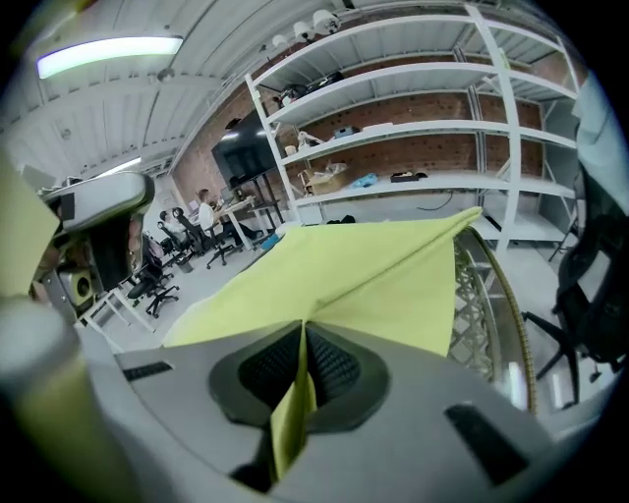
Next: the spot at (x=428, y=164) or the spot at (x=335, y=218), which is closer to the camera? the spot at (x=428, y=164)
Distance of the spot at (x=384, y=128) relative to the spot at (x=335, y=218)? 1.30 meters
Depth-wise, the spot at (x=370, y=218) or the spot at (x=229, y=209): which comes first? the spot at (x=370, y=218)
